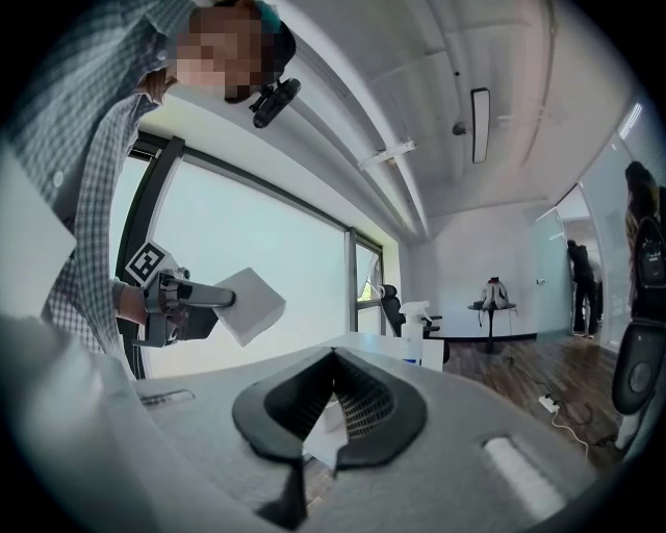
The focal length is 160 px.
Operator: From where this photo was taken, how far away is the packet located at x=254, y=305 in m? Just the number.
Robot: 0.22
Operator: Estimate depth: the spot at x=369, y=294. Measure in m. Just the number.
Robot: 2.42
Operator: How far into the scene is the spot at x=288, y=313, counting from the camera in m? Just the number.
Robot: 1.12
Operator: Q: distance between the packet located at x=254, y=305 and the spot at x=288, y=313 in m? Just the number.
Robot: 0.97
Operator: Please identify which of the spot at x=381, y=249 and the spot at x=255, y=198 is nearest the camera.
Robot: spot at x=255, y=198
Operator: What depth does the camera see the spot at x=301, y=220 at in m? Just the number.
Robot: 1.31
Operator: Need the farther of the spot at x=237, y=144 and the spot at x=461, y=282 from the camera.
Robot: spot at x=461, y=282
